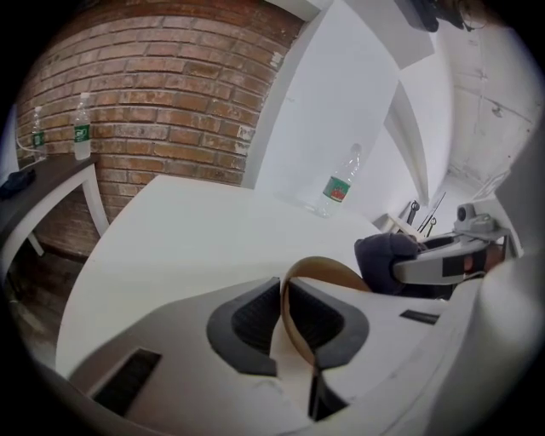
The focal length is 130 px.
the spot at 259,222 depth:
9.8 inches.
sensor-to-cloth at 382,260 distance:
3.9 inches.
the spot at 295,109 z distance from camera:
10.8 inches.
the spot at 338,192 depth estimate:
12.7 inches.
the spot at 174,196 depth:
8.4 inches.
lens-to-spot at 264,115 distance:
11.5 inches.
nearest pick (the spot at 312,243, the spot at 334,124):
The spot at 312,243.
